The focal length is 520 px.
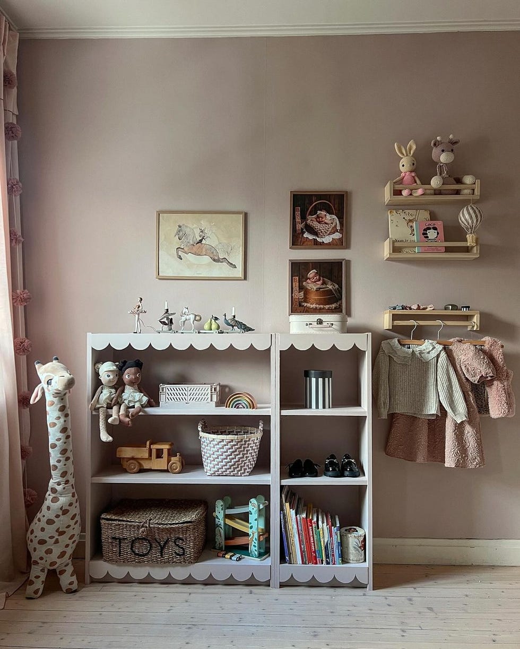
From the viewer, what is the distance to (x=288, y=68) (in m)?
2.60

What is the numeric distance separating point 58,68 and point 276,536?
2498 mm

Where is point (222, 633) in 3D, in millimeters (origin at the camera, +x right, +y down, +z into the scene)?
(-141, 1150, 1937)

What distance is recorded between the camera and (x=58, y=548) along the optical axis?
2.20 metres

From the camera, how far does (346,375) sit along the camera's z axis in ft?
8.45

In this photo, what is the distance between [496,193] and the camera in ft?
8.39

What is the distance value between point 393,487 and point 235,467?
83 cm

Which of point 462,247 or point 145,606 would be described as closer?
point 145,606

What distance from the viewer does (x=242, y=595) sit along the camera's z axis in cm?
222

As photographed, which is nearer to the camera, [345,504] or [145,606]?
[145,606]

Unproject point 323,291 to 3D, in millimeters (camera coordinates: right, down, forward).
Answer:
(315, -162, 2568)

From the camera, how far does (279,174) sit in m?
2.60

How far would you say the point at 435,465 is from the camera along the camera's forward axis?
8.43 feet

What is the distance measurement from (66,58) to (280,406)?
2040 mm

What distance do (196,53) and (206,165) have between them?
564 millimetres

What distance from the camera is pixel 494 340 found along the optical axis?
243 centimetres

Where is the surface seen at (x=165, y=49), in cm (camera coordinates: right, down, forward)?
(-48, -139, 262)

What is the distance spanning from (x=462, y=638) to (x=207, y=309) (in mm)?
1729

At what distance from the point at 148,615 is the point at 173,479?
0.53 metres

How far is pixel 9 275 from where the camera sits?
237 cm
